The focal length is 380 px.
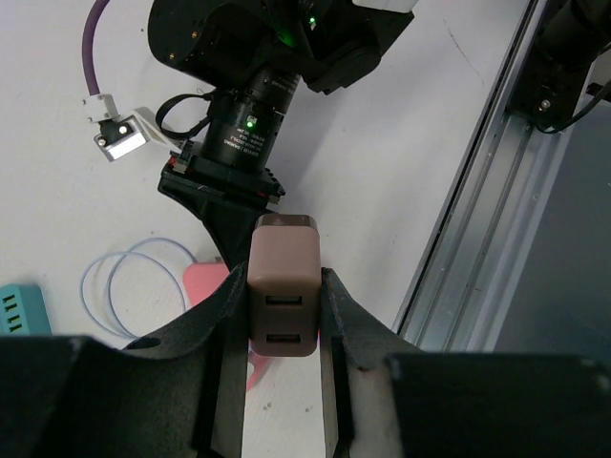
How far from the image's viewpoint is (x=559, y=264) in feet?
1.30

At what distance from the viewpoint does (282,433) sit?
375 mm

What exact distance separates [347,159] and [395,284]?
0.15 m

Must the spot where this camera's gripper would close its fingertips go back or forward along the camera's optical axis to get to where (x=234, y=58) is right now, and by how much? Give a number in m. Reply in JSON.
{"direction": "forward", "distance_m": 0.101}

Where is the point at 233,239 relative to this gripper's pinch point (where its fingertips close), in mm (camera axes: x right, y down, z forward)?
(-55, -10, 175)

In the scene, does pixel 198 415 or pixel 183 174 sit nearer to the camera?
pixel 198 415

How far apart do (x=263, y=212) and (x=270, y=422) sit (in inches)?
8.64

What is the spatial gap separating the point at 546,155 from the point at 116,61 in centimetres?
52.7

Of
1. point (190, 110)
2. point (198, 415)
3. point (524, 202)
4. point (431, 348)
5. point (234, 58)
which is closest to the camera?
point (198, 415)

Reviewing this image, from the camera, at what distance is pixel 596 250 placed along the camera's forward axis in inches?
15.69

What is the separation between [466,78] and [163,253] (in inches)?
16.06

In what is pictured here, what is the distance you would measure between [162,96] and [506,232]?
0.43 m

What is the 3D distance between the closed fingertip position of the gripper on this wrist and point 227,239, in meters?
0.18

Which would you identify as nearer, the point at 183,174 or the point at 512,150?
the point at 183,174

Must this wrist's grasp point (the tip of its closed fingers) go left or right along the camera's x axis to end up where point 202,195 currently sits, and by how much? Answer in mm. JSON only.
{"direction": "left", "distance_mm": 73}

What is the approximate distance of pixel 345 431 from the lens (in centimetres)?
6.6

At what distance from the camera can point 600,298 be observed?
389 millimetres

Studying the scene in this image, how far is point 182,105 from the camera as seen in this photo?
1.465 ft

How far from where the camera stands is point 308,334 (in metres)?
0.14

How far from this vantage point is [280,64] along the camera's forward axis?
0.869ft

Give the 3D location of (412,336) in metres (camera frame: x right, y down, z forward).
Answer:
(0.113, 0.109, 0.388)

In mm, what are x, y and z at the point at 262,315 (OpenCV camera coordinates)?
(-15, 29, 131)

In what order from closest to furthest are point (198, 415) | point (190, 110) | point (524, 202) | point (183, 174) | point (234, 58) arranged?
point (198, 415) → point (234, 58) → point (183, 174) → point (524, 202) → point (190, 110)

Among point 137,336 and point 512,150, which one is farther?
point 512,150

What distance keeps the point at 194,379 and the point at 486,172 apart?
1.414ft

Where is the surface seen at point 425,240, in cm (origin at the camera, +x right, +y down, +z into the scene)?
(13.2, 1.0, 40.8)

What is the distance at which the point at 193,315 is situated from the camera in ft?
0.31
